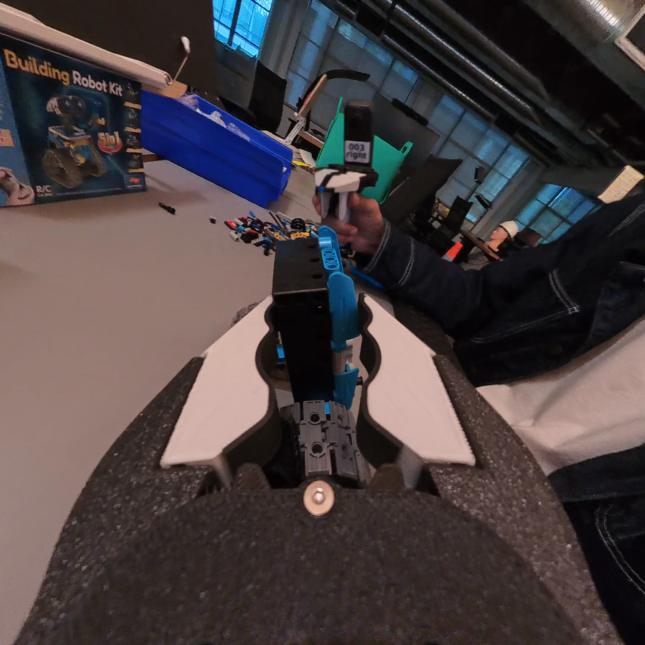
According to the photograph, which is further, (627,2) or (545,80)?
(545,80)

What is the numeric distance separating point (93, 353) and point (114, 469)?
0.174 meters

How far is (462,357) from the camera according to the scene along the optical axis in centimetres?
50.0

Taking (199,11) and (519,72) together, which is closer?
(199,11)

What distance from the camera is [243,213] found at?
50.3 centimetres

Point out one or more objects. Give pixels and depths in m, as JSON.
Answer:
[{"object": "dark denim sleeve", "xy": [454, 279], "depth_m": 0.491}, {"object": "toy model", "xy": [303, 314], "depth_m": 0.119}, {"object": "printed kit box", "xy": [70, 122], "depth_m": 0.271}, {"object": "long blue bin", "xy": [213, 146], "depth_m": 0.503}, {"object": "desk", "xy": [87, 296], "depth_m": 0.221}]

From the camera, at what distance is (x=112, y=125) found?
31.4 centimetres

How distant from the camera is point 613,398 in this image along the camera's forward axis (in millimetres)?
310

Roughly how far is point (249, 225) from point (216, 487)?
0.458 m

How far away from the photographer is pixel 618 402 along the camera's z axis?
0.997ft

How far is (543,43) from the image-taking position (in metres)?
3.478

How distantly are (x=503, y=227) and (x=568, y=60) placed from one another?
233.7 centimetres

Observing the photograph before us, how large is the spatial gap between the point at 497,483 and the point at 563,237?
535 mm

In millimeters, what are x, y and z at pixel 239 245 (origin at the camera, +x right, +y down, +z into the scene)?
(-125, -115, 404)

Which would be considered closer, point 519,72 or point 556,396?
point 556,396

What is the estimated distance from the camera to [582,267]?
0.376 metres

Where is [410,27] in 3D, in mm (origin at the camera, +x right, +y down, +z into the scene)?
(1431, -4788, 4390)

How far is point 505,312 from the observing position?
457mm
